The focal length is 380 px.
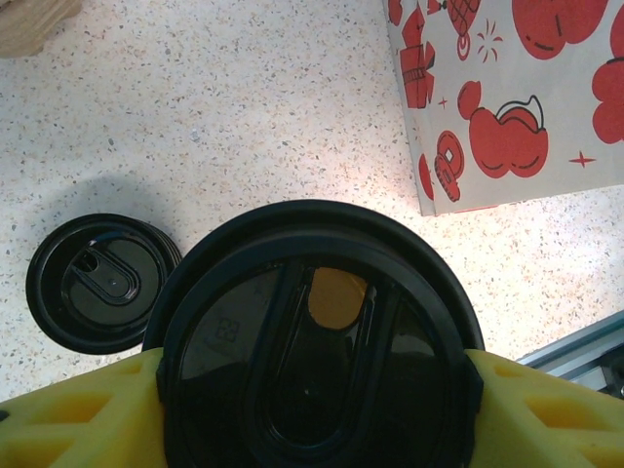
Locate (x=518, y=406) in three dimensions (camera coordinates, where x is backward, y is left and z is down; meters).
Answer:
(-0.065, -0.036, 0.030)

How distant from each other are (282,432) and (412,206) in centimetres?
28.0

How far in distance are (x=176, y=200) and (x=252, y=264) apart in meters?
0.241

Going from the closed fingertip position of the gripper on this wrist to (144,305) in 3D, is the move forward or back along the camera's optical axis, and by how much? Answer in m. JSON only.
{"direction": "forward", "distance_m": 0.164}

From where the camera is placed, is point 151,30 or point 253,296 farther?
point 151,30

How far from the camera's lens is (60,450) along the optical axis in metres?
0.054

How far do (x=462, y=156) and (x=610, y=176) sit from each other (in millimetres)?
107

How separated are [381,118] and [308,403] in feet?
0.955

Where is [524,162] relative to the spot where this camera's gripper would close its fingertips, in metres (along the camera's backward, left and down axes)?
(-0.108, -0.112, -0.072)

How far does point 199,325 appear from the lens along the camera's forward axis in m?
0.084

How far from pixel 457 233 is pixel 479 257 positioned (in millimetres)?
31

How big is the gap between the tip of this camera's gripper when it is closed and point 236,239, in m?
0.039

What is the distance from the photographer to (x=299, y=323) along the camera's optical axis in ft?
0.286

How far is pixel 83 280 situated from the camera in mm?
251

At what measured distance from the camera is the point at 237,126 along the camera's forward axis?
12.27 inches

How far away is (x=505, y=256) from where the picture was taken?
352 millimetres

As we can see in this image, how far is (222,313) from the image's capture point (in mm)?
85

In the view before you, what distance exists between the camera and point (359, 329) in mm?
87

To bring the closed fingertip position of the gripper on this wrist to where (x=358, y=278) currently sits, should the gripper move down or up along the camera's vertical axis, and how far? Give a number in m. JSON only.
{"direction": "up", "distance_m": 0.024}

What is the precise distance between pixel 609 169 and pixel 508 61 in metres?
0.077

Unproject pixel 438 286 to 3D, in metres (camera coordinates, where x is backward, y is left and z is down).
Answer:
(-0.094, -0.031, 0.013)

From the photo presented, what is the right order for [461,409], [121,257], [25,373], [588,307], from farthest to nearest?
[588,307] → [25,373] → [121,257] → [461,409]

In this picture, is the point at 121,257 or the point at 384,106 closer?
the point at 121,257

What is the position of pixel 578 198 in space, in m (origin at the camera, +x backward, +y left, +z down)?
(-0.367, -0.261, -0.034)

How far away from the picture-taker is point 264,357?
0.272 feet

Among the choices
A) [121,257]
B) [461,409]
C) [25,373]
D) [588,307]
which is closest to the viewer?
[461,409]

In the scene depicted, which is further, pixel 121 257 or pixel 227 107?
pixel 227 107
